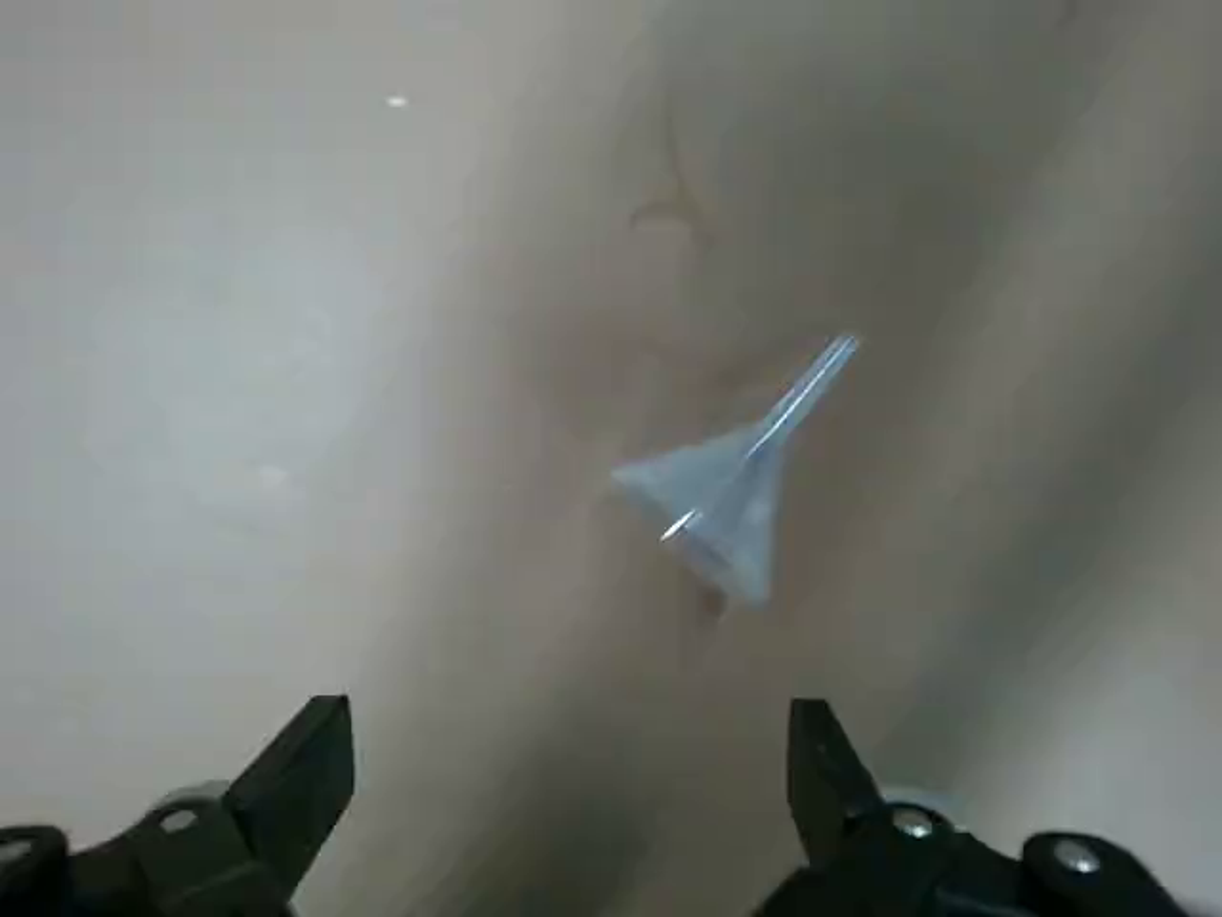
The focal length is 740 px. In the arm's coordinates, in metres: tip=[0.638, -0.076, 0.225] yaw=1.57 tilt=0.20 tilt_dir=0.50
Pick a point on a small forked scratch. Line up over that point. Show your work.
Small forked scratch: pixel (680, 205)
Going straight down, the gripper lands at: (561, 436)
Error right in the picture: about 0.057 m
Error up in the picture: about 0.110 m
Picture right, in the arm's axes = (cos(yaw), sin(yaw)) = (cos(1.57), sin(1.57)) = (0.001, 1.000)
Picture up, in the arm's axes = (-sin(yaw), cos(yaw)) = (-1.000, 0.001)
Move = error right * picture right + error up * picture up = 0.057 * (0.001, 1.000) + 0.110 * (-1.000, 0.001) = (-0.110, 0.057) m
Goal = tip + move = (0.638, -0.076) + (-0.110, 0.057) = (0.528, -0.019) m
Distance to move = sqrt((-0.110)^2 + 0.057^2) = 0.124 m
Lined up before the move (within 0.02 m)? 0.124 >= 0.02, so no
